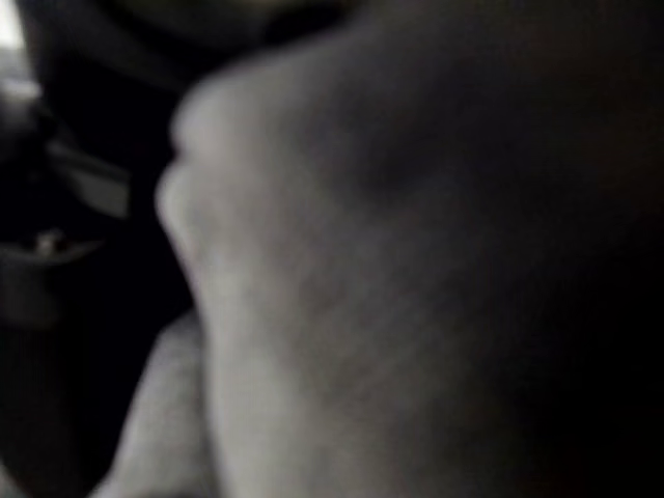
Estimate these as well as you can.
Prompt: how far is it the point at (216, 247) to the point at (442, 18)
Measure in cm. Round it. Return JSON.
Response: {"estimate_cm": 7}

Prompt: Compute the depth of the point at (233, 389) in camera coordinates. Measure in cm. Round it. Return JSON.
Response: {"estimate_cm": 7}

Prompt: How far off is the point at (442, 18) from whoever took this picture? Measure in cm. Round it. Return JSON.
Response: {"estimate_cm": 6}

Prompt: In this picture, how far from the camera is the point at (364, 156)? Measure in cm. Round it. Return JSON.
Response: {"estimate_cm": 6}

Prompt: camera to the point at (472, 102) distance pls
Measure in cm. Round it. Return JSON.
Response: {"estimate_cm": 6}

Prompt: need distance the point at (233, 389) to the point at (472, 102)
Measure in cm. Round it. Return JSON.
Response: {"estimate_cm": 8}

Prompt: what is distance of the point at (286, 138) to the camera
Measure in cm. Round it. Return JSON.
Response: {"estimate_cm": 6}

